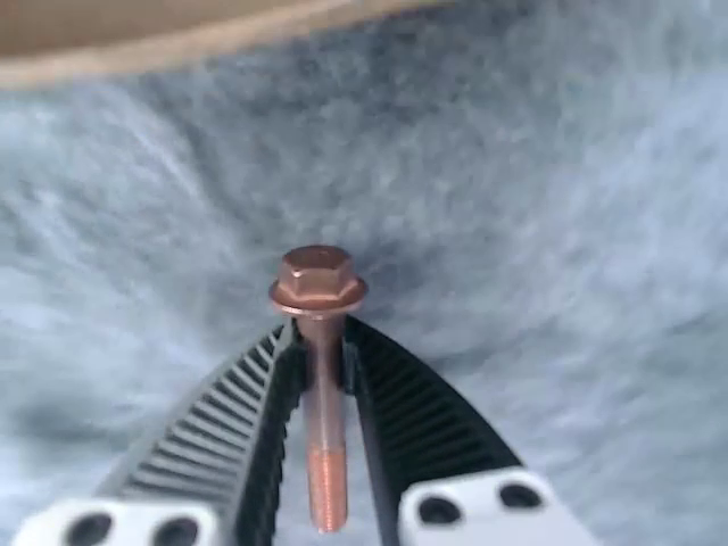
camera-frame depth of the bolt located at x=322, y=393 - 11.3 centimetres.
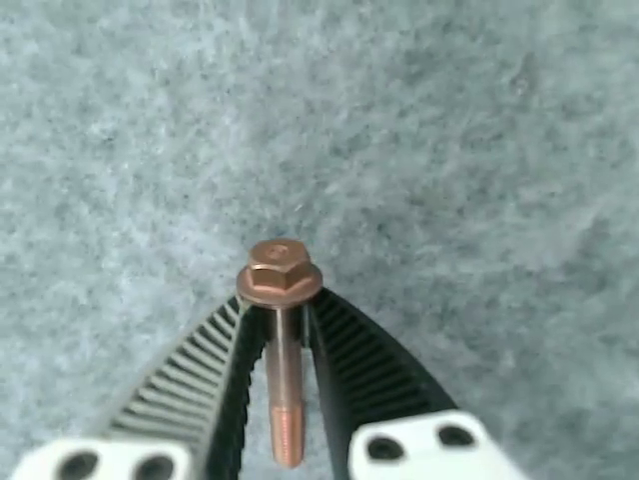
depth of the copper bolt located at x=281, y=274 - 10.5 centimetres.
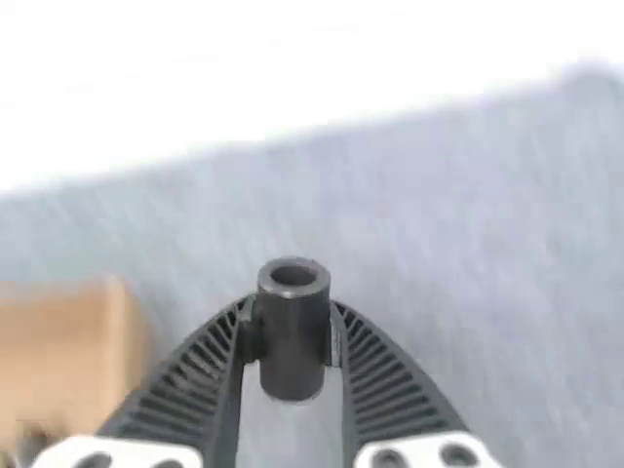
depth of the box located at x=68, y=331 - 23.5 centimetres.
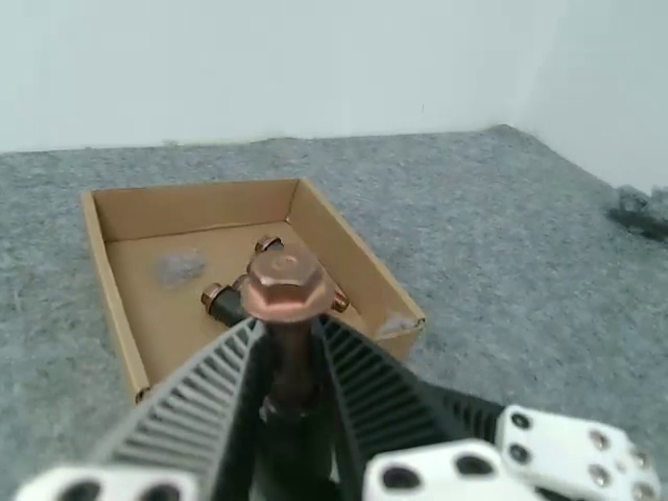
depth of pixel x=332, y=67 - 48.3 centimetres.
